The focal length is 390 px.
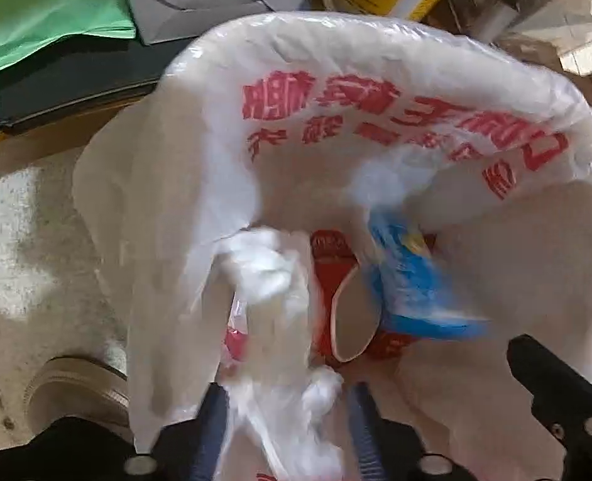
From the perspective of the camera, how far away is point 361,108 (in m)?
0.182

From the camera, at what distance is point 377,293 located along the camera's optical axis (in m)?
0.254

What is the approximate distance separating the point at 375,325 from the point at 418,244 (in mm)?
69

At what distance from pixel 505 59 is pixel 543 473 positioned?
207mm

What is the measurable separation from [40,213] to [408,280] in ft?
1.059

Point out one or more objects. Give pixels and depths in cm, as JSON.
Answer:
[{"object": "red paper cup", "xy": [348, 306], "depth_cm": 25.6}, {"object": "blue-and-white cup", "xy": [417, 275], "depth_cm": 25.6}, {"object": "white plastic bag", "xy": [354, 136], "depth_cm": 21.2}]

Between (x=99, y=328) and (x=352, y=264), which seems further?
(x=99, y=328)

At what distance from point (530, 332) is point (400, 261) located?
10.1cm

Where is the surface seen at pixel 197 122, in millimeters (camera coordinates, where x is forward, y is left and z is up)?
(127, 34, 42)

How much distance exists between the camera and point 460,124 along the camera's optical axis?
189 millimetres

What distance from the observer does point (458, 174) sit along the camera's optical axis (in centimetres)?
24.5

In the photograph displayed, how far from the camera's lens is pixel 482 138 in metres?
0.200

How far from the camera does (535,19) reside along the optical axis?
15.0 centimetres

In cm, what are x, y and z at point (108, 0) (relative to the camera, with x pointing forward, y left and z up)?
(11.0, 6.7, 9.1)

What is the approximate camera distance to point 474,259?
0.839ft

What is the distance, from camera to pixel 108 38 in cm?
13.9

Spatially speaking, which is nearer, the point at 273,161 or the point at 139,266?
the point at 139,266
